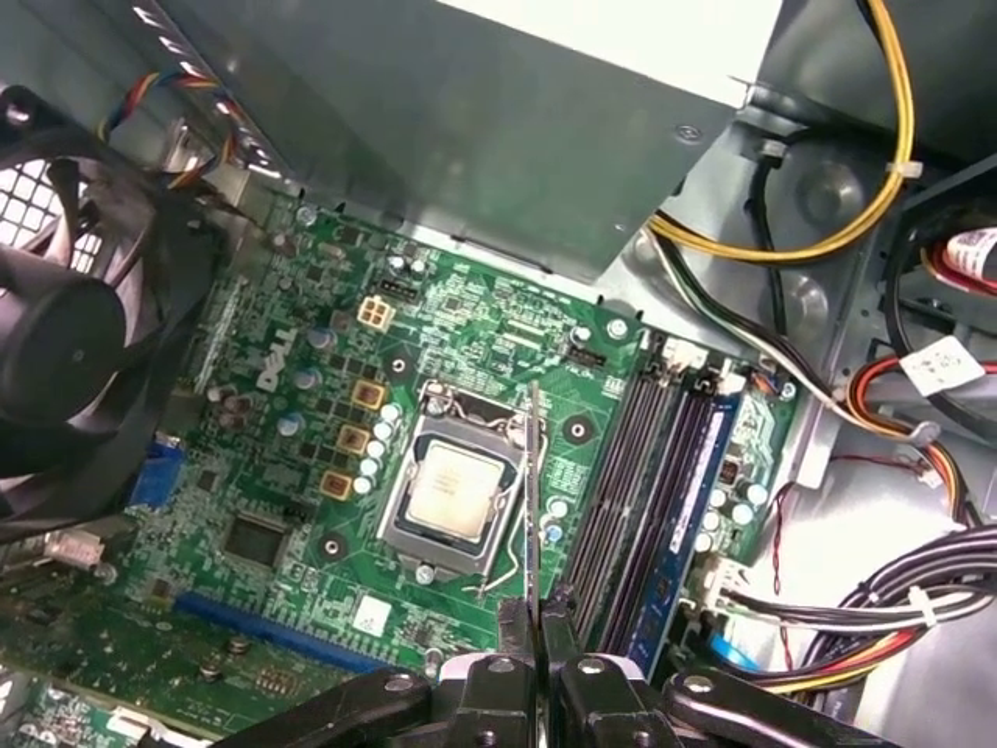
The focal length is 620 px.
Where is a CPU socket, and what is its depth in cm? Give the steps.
Location: (458, 483)
Edge pixels: (433, 564), (484, 399)
Apparent span = sqrt((484 - 433)^2 + (564 - 399)^2) = 173 px
Actual span ≈ 6.6 cm
Depth = focal length * actual span / apparent span = 620 * 6.6 / 173 = 23.7 cm
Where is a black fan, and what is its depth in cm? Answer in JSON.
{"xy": [98, 328], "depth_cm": 15.0}
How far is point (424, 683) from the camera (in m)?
0.098
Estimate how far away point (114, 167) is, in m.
0.141
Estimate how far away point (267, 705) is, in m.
0.187
